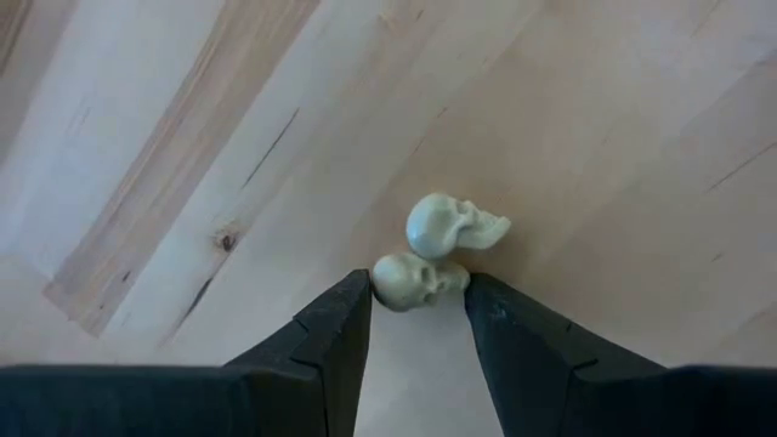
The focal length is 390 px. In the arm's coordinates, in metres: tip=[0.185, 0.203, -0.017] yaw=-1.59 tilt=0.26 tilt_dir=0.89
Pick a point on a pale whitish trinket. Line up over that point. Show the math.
Pale whitish trinket: at (449, 225)
Spot straight below the gripper: (427, 290)
Error right in the picture ≈ 0.007 m
Error up in the picture ≈ 0.021 m
Picture right, in the arm's axes = (cos(yaw), sin(yaw)) = (cos(-1.59), sin(-1.59)) = (-0.019, -1.000)
Picture up, in the arm's axes = (-sin(yaw), cos(yaw)) = (1.000, -0.019)
Move = error right * picture right + error up * picture up = 0.007 * (-0.019, -1.000) + 0.021 * (1.000, -0.019) = (0.021, -0.007) m
Goal = tip + move = (0.185, 0.203) + (0.021, -0.007) = (0.206, 0.196) m
Length of the move = sqrt(0.021^2 + (-0.007)^2) = 0.022 m
Already lined up (within 0.02 m)? 0.022 >= 0.02, so no
